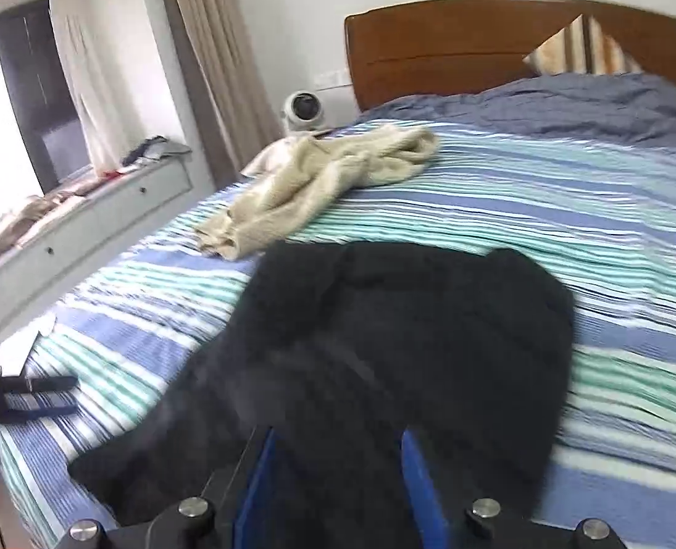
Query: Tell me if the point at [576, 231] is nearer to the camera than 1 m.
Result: yes
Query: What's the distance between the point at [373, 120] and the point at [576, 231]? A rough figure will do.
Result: about 1.3 m
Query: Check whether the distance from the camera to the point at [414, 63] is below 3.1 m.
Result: yes
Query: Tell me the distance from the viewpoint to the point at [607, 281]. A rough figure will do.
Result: about 0.4 m
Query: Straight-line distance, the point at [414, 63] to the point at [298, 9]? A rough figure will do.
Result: about 0.8 m
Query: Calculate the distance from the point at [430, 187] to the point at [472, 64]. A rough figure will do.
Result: about 1.1 m
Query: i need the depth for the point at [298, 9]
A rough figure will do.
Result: about 1.8 m
